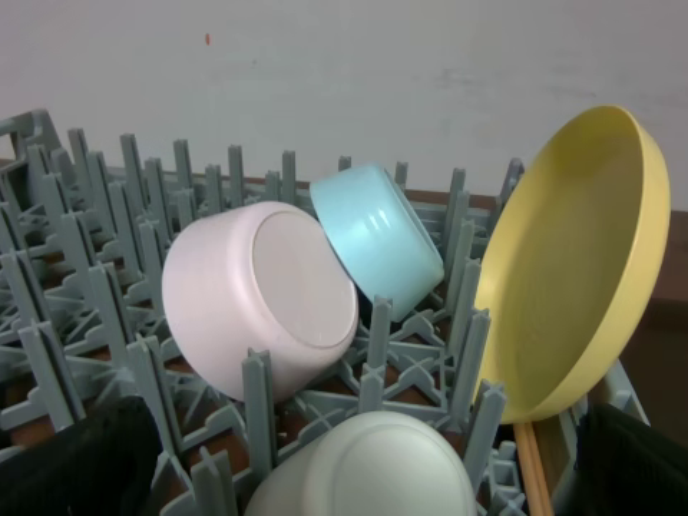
1. From the wrist camera, does the yellow plate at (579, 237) show up left or right of the gripper? Answer in a sentence.
To line up with the yellow plate, the gripper must shift right.
2. Is the dish rack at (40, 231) located at the right of the gripper, in this picture? True or false?
False.
3. Project the fingertip-to-yellow plate vector onto the approach axis: how long is it (metres)? Answer in a sentence.
Looking down the gripper's axis, the fingertips are behind the yellow plate by 0.173 metres.
4. how far till the fingertips are even with the light blue bowl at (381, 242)
(in metres) Answer in a sentence.
Only counting the approach direction, the light blue bowl is forward of the fingertip plane by 0.187 metres.
5. Tell me how much farther the gripper must advance to line up with the dish rack. (in metres) Answer in a sentence.
Depth-wise, along the approach, the dish rack lies in front of the fingers by 0.317 metres.
